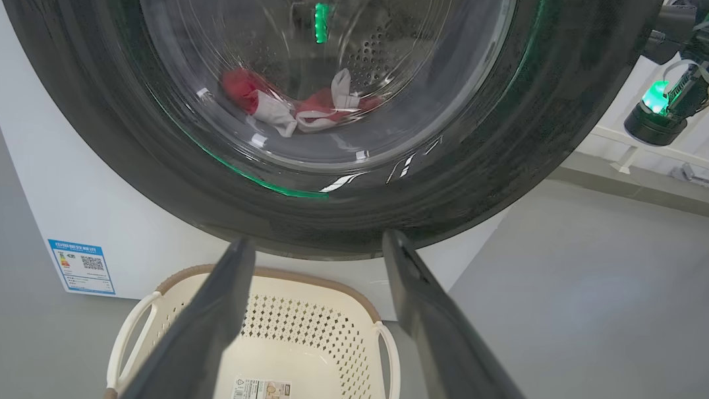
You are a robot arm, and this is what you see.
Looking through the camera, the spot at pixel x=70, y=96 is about twenty-two centimetres away.
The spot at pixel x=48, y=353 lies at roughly thirty-seven centimetres from the camera.
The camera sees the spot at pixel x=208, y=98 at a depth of thirty centimetres.
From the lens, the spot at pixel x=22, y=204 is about fifty-one centimetres away.
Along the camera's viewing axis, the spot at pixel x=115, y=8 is twenty-one centimetres out.
